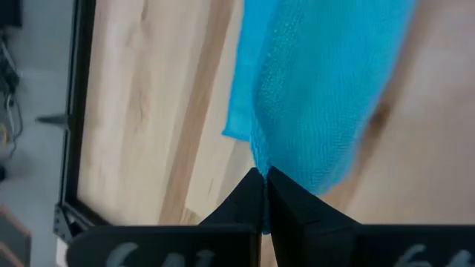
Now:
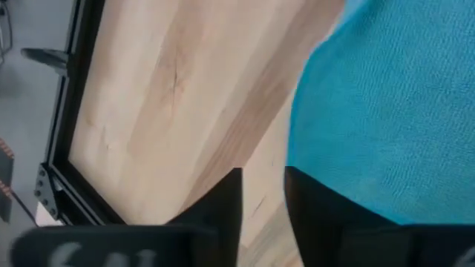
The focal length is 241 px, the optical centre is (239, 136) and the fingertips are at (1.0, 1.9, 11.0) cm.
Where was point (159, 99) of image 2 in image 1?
[133, 130]
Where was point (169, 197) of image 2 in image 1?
[152, 202]
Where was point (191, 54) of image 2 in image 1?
[148, 93]
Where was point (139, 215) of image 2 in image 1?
[134, 224]
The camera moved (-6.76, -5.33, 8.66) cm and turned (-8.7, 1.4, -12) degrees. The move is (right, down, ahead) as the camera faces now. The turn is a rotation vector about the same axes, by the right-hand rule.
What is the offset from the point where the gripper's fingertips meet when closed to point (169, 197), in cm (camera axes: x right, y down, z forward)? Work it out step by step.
Match in image 1: (152, 202)
Lens distortion: small
Corrected for the turn = (152, 202) rotated by (8.7, -1.4, 12) degrees = (140, 145)
Shift in y = 145 - 197 = -52 px
Pixels from centre = 145 - 136 = 9 px
Depth = (focal length × move down - pixels from centre × move ahead) / shift = (241 × (-5.33) - 9 × 8.66) / (-52) = (-1284.53 - 77.94) / (-52) = -1362.47 / (-52) = 26.2 cm
Right of the camera = (x - centre x) × depth / focal length = (169 - 239) × 26.2 / 241 = -7.6 cm
Down from the camera = (y - centre y) × depth / focal length = (197 - 136) × 26.2 / 241 = 6.6 cm
Offset = (right, down, depth) - fingertips = (-7.6, 6.6, 26.2) - (1.0, 1.9, 11.0) = (-8.6, 4.7, 15.2) cm
Would the fingertips close on that exact spot? no
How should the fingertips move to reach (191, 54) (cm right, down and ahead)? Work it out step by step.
Match in image 1: (148, 93)
Lens distortion: small
Corrected for the turn = (148, 93) rotated by (8.7, -1.4, 12) degrees = (152, 34)
Shift in x = 152 - 191 = -39 px
Pixels from centre = 152 - 239 = -87 px
Depth = (focal length × move right - pixels from centre × move ahead) / shift = (241 × (-6.76) - (-87) × 8.66) / (-39) = (-1629.16 - (-753.42)) / (-39) = -875.74 / (-39) = 22.5 cm
Right of the camera = (x - centre x) × depth / focal length = (191 - 239) × 22.5 / 241 = -4.5 cm
Down from the camera = (y - centre y) × depth / focal length = (54 - 136) × 22.5 / 241 = -7.7 cm
Offset = (right, down, depth) - fingertips = (-4.5, -7.7, 22.5) - (1.0, 1.9, 11.0) = (-5.5, -9.6, 11.5) cm
Would the fingertips close on that exact spot? no
